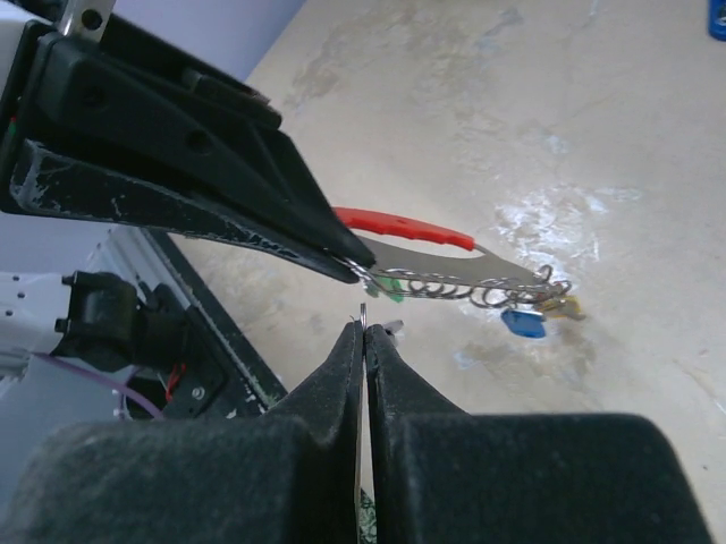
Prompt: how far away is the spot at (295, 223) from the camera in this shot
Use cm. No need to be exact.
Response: Maybe 17 cm.

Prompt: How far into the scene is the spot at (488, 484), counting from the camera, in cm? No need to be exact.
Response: The spot at (488, 484) sits about 3 cm away.

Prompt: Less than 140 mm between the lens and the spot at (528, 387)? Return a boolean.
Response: false

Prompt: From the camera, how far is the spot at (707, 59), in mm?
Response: 361 mm from the camera.

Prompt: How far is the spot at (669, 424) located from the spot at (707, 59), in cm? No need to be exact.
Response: ~30 cm

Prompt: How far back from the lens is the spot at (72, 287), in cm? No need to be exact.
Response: The depth is 42 cm.

